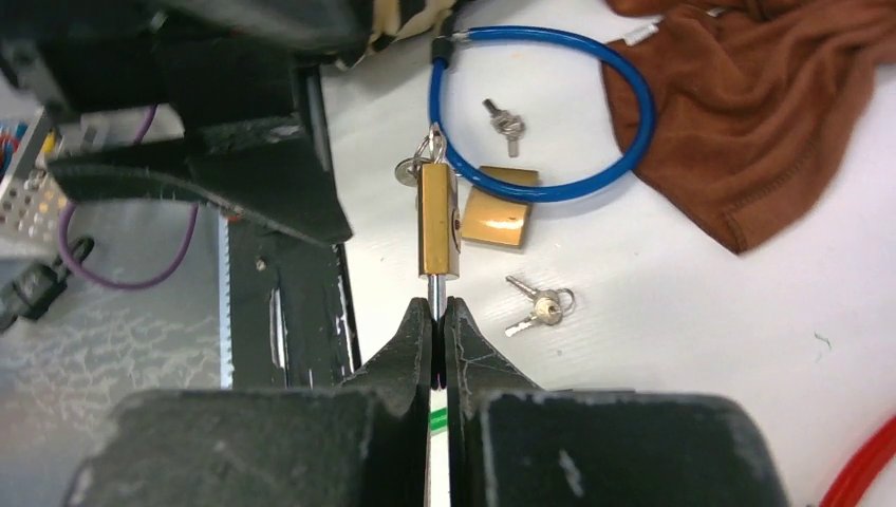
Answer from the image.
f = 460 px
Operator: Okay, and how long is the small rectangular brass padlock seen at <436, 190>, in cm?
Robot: about 3.1 cm
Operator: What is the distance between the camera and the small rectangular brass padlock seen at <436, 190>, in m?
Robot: about 0.127 m
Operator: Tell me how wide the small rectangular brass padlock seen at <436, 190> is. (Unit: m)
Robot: about 0.011 m
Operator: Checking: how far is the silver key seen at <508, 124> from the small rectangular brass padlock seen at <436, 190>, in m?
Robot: about 0.297 m
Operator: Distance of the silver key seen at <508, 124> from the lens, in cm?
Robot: about 40.2 cm
